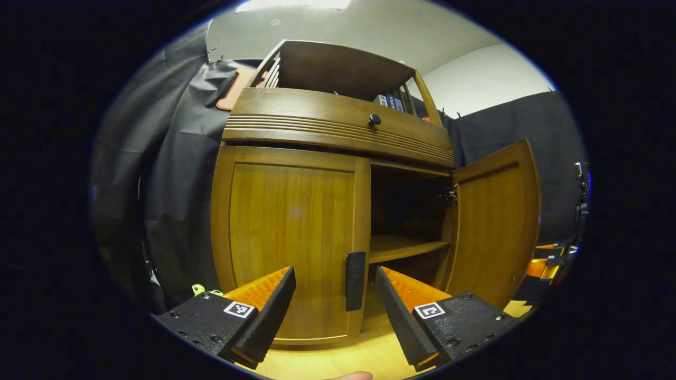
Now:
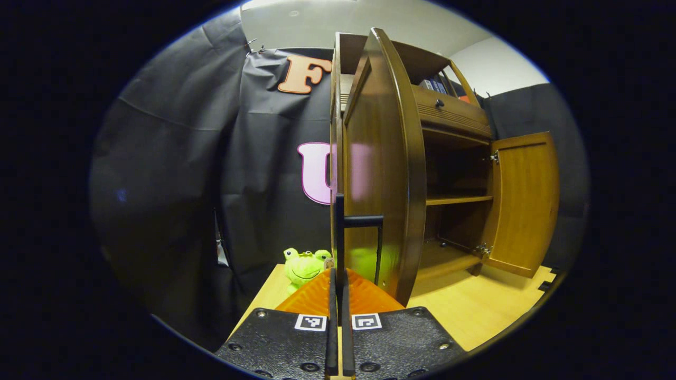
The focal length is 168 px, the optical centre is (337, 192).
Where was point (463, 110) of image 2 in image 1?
[416, 130]
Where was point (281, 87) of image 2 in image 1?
[219, 104]
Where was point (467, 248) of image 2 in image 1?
hidden
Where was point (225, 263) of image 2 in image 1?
[156, 282]
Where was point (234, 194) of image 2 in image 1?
[154, 220]
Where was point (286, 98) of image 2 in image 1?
[221, 116]
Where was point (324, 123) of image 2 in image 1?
hidden
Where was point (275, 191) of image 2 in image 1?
[196, 220]
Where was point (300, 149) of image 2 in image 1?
hidden
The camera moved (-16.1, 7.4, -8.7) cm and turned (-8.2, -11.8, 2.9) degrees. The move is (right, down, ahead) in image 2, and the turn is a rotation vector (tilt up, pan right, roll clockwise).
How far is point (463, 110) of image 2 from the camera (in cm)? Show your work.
Match in image 1: (416, 130)
Lens distortion: too large to triangulate
Depth ≈ 36.2 cm
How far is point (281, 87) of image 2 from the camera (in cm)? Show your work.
Match in image 1: (219, 104)
Lens distortion: too large to triangulate
Depth ≈ 61.5 cm
